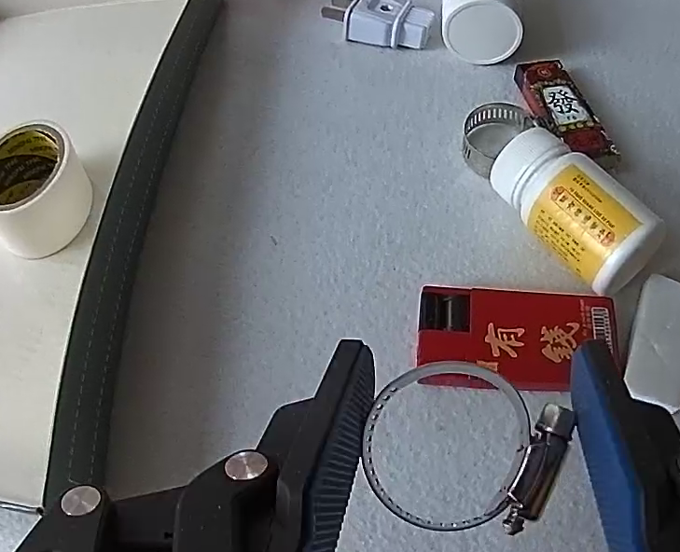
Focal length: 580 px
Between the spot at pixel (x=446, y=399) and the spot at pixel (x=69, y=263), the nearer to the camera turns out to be the spot at pixel (x=446, y=399).
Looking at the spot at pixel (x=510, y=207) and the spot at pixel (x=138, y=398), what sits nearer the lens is the spot at pixel (x=138, y=398).
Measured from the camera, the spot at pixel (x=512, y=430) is 17 cm away.
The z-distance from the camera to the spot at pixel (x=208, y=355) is 20 cm.
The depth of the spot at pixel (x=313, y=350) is 19 cm.
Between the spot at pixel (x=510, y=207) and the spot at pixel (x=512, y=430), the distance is 9 cm.
